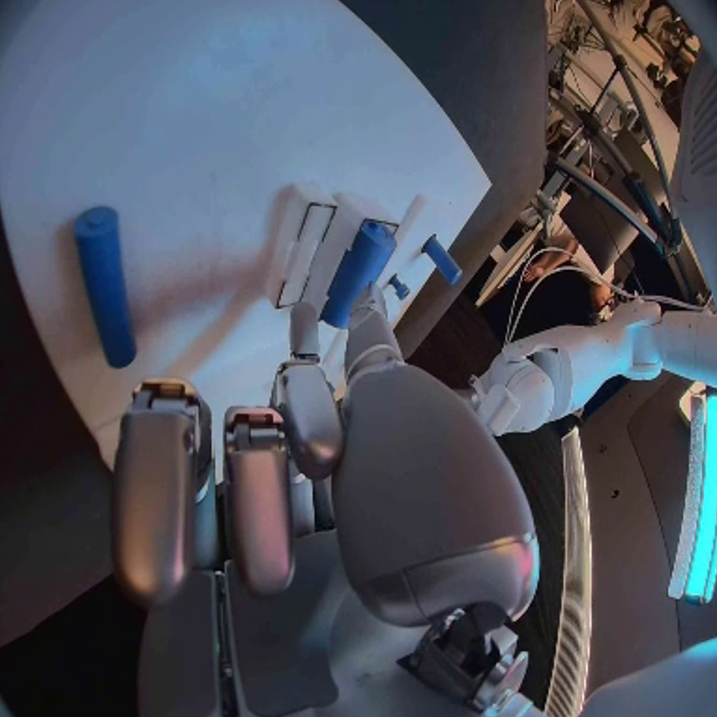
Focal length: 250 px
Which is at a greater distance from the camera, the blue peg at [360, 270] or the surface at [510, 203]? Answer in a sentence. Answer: Seen from the camera, of the blue peg at [360, 270] and the surface at [510, 203] the further one is the surface at [510, 203].
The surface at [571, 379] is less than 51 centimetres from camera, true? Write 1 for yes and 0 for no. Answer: 1
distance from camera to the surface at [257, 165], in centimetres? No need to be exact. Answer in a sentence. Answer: The distance from the camera to the surface at [257, 165] is 9 centimetres.
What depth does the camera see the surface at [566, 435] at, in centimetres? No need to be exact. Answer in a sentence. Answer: The estimated depth of the surface at [566, 435] from the camera is 247 centimetres.
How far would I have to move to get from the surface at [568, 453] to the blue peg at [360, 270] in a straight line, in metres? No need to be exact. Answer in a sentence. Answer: The distance from the surface at [568, 453] to the blue peg at [360, 270] is 3.39 metres.
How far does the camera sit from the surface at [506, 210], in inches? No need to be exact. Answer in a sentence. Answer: The surface at [506, 210] has a depth from the camera of 17 inches.
